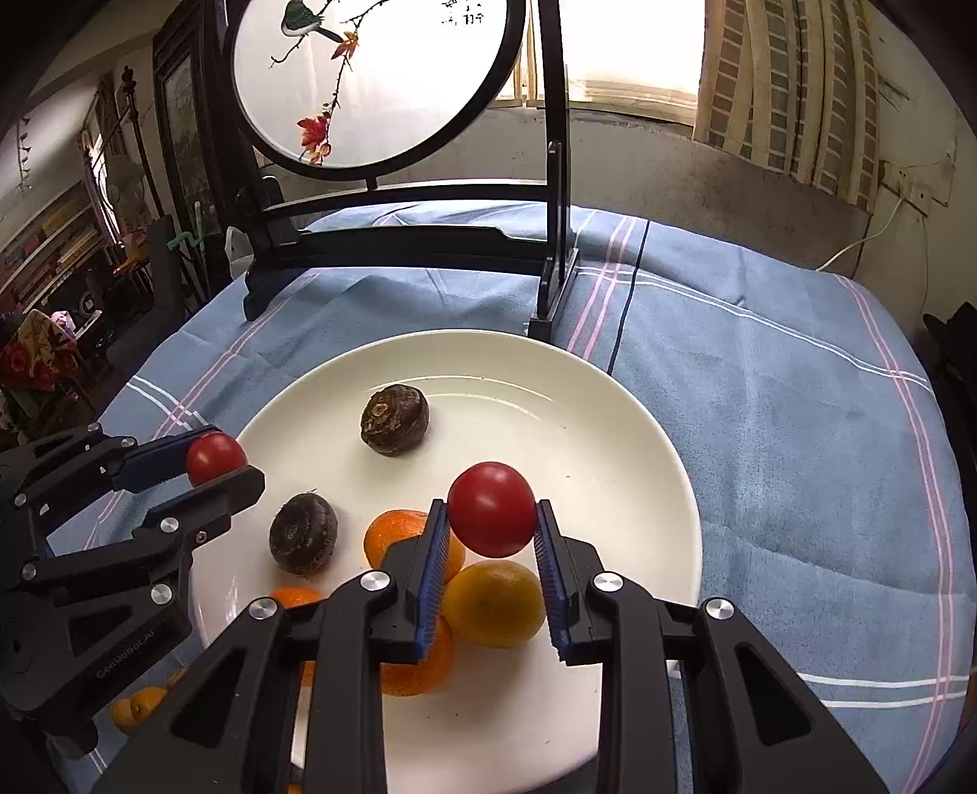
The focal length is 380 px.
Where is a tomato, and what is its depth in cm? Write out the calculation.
Location: (490, 502)
Edge pixels: (491, 462), (491, 557)
Size in pixels = 557 - 462 = 95 px
Real size: about 2.9 cm
Depth = focal length * real size / size in pixels = 380 * 2.9 / 95 = 11.6 cm
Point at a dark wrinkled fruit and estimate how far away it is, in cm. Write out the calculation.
Location: (395, 415)
Edge pixels: (379, 452), (411, 387)
Size in pixels = sqrt((411 - 379)^2 + (452 - 387)^2) = 72 px
Real size: about 4.2 cm
Depth = focal length * real size / size in pixels = 380 * 4.2 / 72 = 22.2 cm
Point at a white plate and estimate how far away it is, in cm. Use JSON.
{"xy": [510, 721], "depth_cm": 11.5}
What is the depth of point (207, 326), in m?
0.357
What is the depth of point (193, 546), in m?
0.092
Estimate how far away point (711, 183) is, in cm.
65.6
